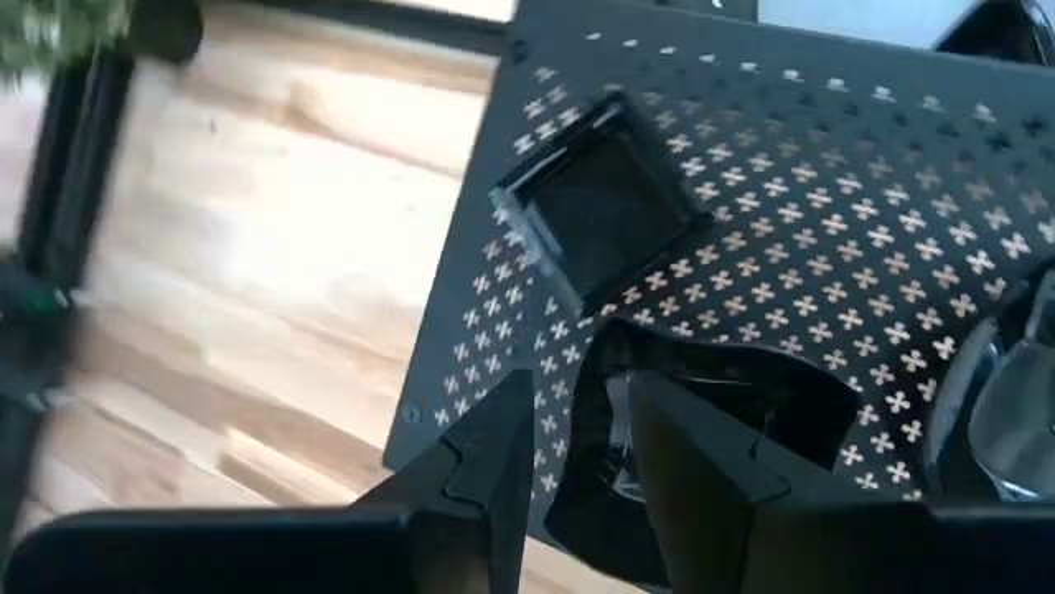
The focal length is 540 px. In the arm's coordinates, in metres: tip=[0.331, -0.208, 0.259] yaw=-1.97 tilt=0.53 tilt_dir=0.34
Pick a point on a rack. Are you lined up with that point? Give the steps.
Rack: at (825, 182)
Where the gripper would land: (656, 355)
Gap right in the picture ≈ 0.057 m
Gap up in the picture ≈ 0.063 m
Picture right, in the arm's axes = (cos(yaw), sin(yaw)) = (cos(-1.97), sin(-1.97)) = (-0.389, -0.921)
Picture up, in the arm's axes = (-sin(yaw), cos(yaw)) = (0.921, -0.389)
Move = gap right × picture right + gap up × picture up = 0.057 × (-0.389, -0.921) + 0.063 × (0.921, -0.389) = (0.036, -0.077) m
Goal = tip + move = (0.331, -0.208) + (0.036, -0.077) = (0.367, -0.285) m
Distance to move = √(0.036² + (-0.077)²) = 0.085 m
Lined up (within 0.02 m)? 0.085 ≥ 0.02, so no
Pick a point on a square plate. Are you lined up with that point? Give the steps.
Square plate: at (602, 208)
Where the gripper would land: (656, 355)
Gap right in the picture ≈ -0.023 m
Gap up in the picture ≈ 0.054 m
Picture right, in the arm's axes = (cos(yaw), sin(yaw)) = (cos(-1.97), sin(-1.97)) = (-0.389, -0.921)
Picture up, in the arm's axes = (-sin(yaw), cos(yaw)) = (0.921, -0.389)
Move = gap right × picture right + gap up × picture up = -0.023 × (-0.389, -0.921) + 0.054 × (0.921, -0.389) = (0.059, 0.000) m
Goal = tip + move = (0.331, -0.208) + (0.059, 0.000) = (0.390, -0.208) m
Distance to move = √(0.059² + 0.000²) = 0.059 m
Lined up (within 0.02 m)? 0.059 ≥ 0.02, so no
